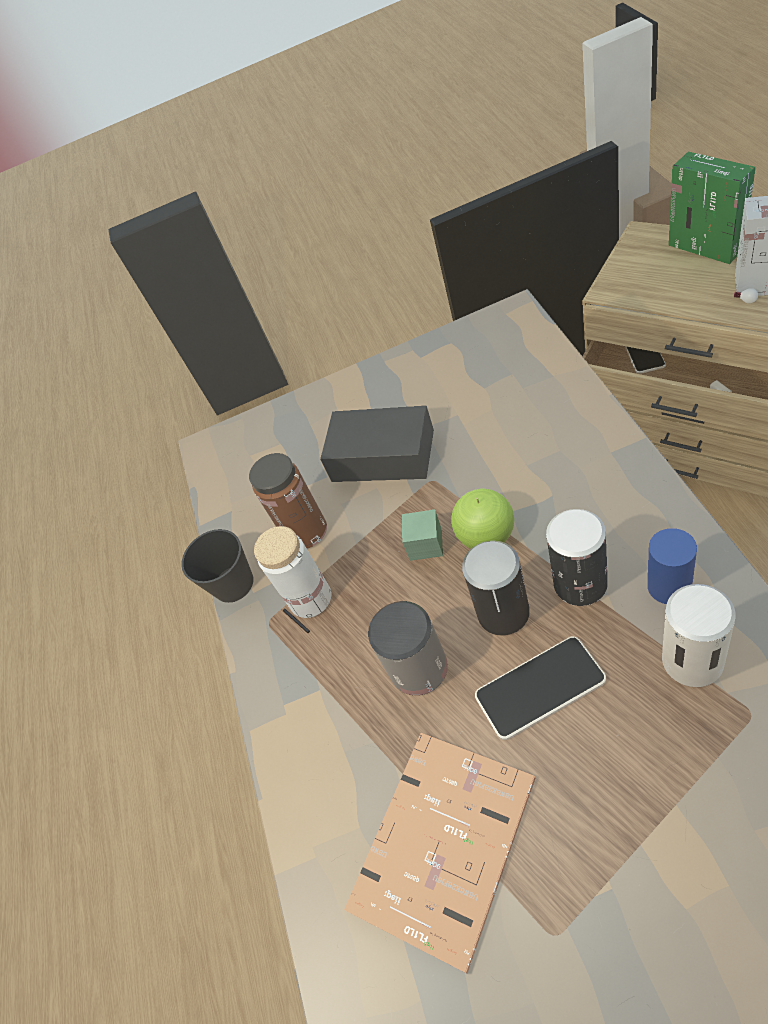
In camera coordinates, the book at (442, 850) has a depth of 32 inches.
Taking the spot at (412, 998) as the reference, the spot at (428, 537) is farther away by 10 inches.
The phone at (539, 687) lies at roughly 35 inches from the camera.
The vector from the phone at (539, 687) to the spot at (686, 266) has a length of 51 inches.
